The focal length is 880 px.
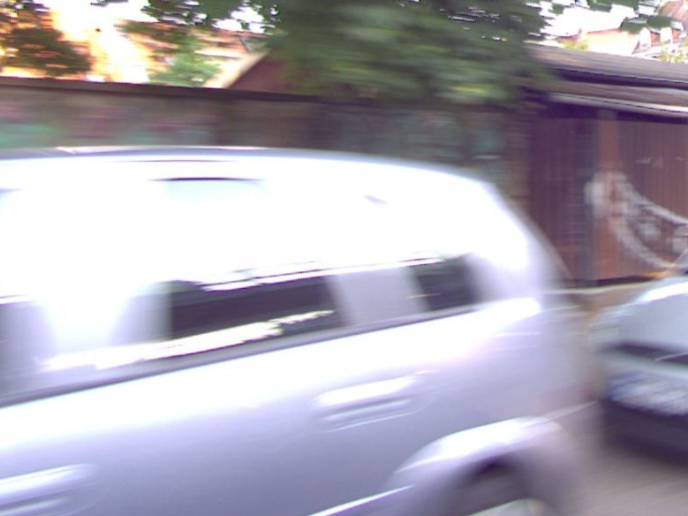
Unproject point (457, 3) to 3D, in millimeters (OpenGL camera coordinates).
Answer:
(765, 1675, -5866)

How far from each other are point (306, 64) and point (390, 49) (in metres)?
0.55

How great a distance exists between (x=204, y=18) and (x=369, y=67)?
108 cm

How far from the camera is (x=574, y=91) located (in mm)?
8565

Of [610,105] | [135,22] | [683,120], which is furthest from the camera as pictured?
[135,22]

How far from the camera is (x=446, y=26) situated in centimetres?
591

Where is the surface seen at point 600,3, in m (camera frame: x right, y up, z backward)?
(2.07, 2.00, -6.80)

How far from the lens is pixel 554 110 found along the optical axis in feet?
29.8

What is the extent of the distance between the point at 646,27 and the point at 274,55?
301 cm

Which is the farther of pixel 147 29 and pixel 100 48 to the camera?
pixel 100 48

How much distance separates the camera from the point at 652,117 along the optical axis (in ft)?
30.2

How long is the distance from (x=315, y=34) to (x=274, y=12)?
11.3 inches

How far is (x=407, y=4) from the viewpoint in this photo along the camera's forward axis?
223 inches

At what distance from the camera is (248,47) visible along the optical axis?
220 inches

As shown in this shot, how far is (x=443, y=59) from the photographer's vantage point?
5.81 metres

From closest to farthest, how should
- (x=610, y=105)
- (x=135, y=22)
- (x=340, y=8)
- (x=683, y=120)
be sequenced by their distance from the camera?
(x=340, y=8) → (x=610, y=105) → (x=683, y=120) → (x=135, y=22)

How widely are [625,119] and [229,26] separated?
4997 millimetres

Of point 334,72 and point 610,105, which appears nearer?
point 334,72

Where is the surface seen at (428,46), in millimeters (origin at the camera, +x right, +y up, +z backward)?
(558, 1369, -5825)

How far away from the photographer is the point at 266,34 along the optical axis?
5432 millimetres

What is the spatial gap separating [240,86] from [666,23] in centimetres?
352

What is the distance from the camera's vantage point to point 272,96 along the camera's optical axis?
24.8 feet
